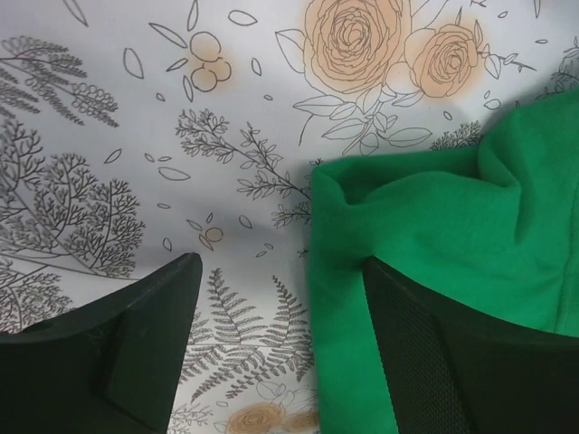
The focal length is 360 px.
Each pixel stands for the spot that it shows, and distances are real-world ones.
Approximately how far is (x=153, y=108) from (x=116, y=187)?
32 mm

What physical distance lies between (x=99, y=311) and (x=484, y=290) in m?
0.181

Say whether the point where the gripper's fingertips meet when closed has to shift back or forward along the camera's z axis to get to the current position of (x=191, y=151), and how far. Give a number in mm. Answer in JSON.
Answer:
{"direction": "back", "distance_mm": 22}

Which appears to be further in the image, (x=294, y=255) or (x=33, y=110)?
(x=294, y=255)

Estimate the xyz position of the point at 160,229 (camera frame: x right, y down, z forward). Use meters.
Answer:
(-0.049, 0.004, 0.141)

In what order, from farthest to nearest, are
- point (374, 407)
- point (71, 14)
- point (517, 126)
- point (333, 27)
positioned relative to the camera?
1. point (374, 407)
2. point (517, 126)
3. point (333, 27)
4. point (71, 14)

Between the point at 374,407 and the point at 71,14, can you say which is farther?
the point at 374,407

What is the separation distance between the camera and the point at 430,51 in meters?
0.131

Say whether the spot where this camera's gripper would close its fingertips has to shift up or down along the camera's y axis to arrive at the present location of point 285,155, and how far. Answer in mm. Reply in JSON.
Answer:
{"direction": "up", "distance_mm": 43}

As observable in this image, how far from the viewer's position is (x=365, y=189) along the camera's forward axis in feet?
0.489

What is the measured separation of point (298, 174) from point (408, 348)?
0.077 metres

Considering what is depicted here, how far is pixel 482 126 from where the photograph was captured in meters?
0.156

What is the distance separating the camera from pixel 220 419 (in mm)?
228

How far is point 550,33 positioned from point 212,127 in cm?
13.9

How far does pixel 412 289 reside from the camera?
102 mm

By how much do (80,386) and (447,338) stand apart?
0.239 feet

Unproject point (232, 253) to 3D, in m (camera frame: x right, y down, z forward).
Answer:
(-0.022, 0.015, 0.157)

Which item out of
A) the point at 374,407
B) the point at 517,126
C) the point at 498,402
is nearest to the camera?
the point at 498,402

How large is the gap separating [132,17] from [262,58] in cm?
4.0

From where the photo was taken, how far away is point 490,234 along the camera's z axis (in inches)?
5.86

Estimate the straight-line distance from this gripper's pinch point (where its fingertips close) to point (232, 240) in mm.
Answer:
23

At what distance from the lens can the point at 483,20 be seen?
0.130 meters

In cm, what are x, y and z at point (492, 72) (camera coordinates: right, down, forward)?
(8.6, -6.0, 14.3)

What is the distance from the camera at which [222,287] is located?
167 mm

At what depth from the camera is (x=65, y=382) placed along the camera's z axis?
61 mm

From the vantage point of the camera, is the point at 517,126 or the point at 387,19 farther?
the point at 517,126

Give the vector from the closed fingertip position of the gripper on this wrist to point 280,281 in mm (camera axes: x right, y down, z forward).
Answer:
(0, 12, 25)
